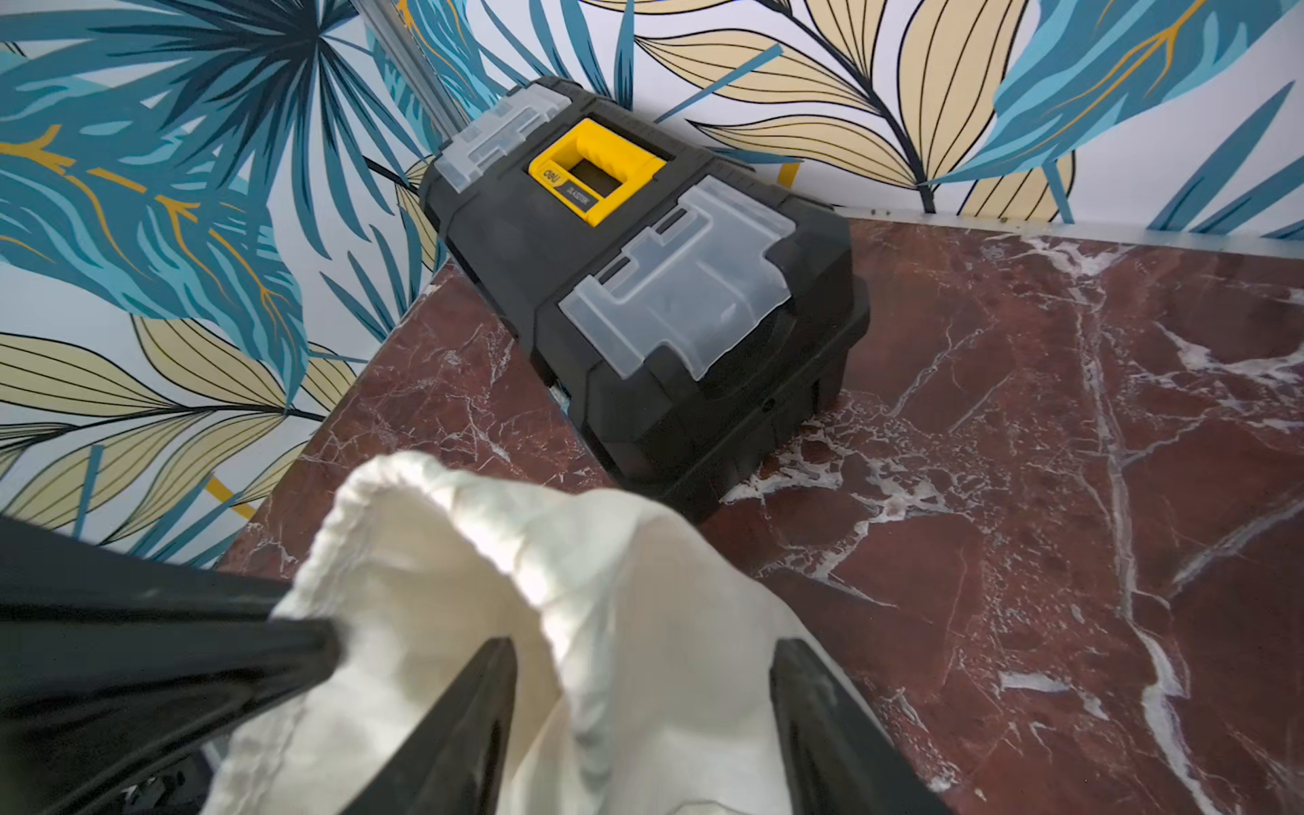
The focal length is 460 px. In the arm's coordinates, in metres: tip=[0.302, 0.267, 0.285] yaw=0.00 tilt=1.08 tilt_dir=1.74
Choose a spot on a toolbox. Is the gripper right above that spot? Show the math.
Toolbox: pixel (663, 276)
Going straight down, the gripper lands at: (762, 712)
Gap right in the image ≈ -0.015 m
Gap up in the image ≈ 0.200 m
Image right, in the arm's axes = (cos(yaw), sin(yaw)) = (cos(0.00), sin(0.00)) = (1.000, 0.000)
Image up, in the arm's axes = (-sin(yaw), cos(yaw)) = (0.000, 1.000)
Move = gap right · image right + gap up · image up = -0.015 · (1.000, 0.000) + 0.200 · (0.000, 1.000) = (-0.015, 0.200) m
New position = tip + move = (0.302, 0.267) + (-0.015, 0.200) = (0.287, 0.467) m
Length of the move = √((-0.015)² + 0.200²) = 0.201 m
Lined up (within 0.02 m)? 0.201 ≥ 0.02, so no
